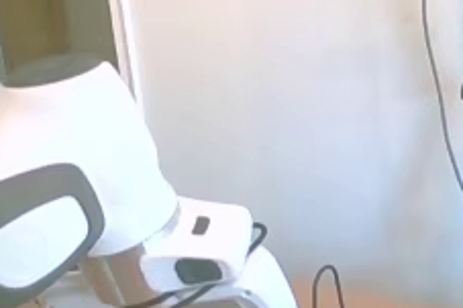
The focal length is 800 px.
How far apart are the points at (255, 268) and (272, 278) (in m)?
0.017
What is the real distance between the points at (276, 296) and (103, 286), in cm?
12.4
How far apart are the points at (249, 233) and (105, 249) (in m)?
0.105
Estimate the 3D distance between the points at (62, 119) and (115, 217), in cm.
7.9
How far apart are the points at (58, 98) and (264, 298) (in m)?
0.202
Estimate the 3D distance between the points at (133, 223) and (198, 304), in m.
0.091
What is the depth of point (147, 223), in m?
0.549
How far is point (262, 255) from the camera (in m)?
0.581
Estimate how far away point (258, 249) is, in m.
0.584
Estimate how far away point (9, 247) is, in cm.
48.3
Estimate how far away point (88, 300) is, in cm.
61.4
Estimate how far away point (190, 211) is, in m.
0.590
